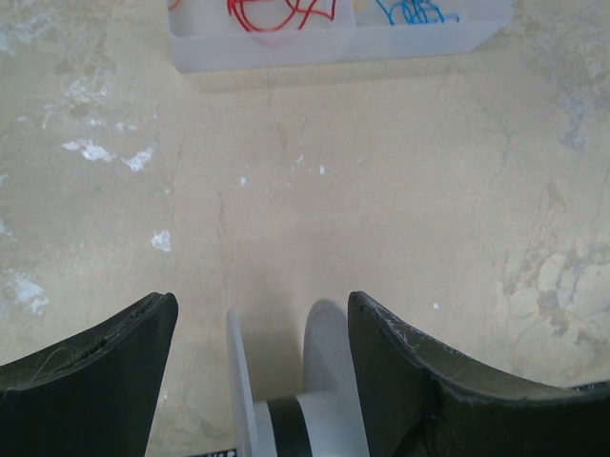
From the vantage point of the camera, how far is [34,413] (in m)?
0.062

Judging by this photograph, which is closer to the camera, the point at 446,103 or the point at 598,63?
the point at 446,103

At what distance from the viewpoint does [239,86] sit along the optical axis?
35.6cm

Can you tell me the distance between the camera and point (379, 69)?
1.275 feet

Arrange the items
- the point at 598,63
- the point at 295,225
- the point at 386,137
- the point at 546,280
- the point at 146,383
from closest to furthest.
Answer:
the point at 146,383 < the point at 295,225 < the point at 386,137 < the point at 546,280 < the point at 598,63

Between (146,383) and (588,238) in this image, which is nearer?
(146,383)

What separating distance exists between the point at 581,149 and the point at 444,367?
1.485 ft

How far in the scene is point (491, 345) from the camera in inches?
15.74

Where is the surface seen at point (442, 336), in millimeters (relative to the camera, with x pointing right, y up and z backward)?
(128, -101, -388)

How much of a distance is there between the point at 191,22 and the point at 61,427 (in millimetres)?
352

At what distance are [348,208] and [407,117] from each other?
0.346ft

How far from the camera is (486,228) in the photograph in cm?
40.6

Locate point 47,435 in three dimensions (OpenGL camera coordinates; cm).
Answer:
(-4.3, -3.5, -6.5)

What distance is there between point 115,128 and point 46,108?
0.056 metres

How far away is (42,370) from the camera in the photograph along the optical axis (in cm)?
7.3

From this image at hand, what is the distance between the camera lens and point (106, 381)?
88mm

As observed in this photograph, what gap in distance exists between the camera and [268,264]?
0.353 meters

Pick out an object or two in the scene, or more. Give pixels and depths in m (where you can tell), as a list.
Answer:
- tray (328,51): 0.355 m
- white spool (328,362)
